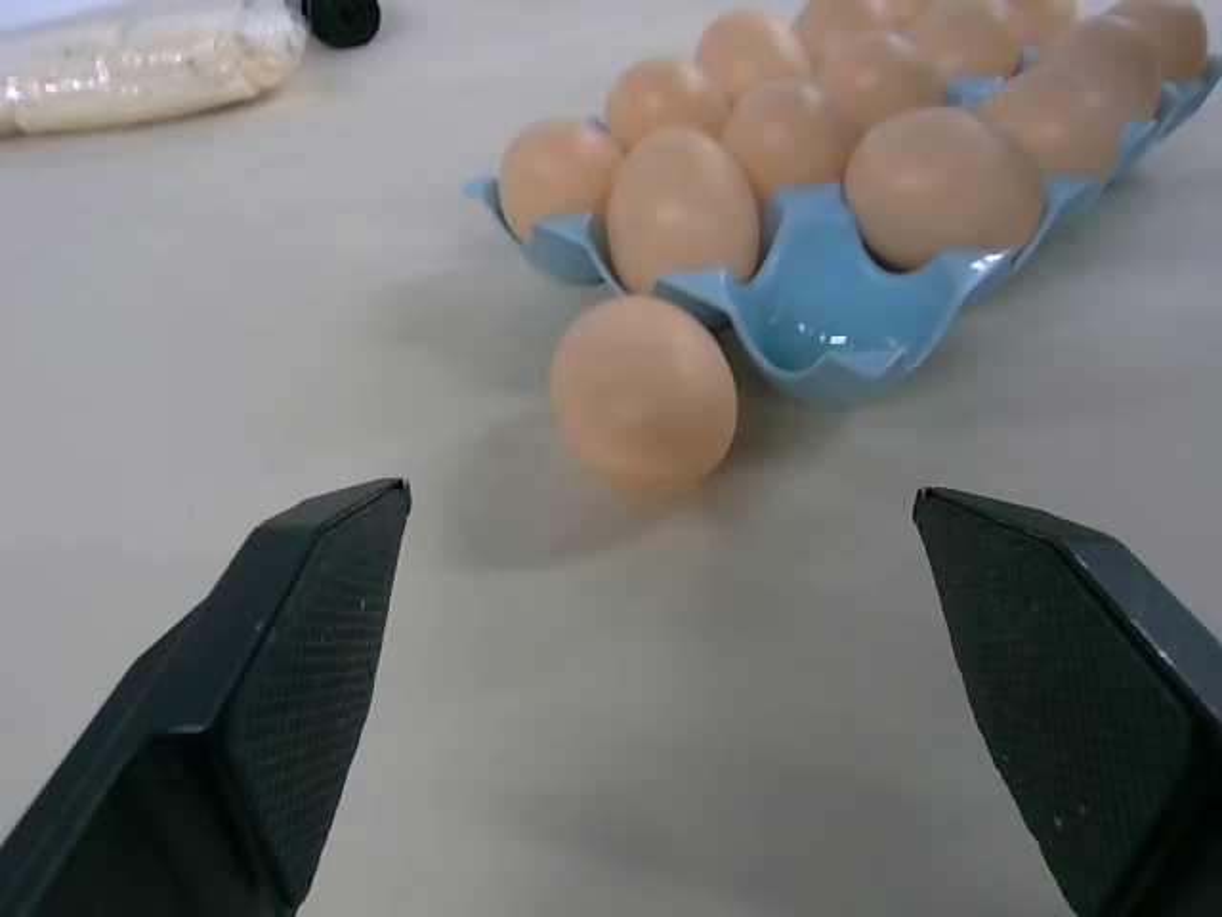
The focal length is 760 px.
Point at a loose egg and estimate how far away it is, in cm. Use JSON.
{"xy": [644, 388], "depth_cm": 15.5}
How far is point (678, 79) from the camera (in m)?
0.225
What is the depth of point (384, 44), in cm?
46.3
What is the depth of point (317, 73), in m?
0.440
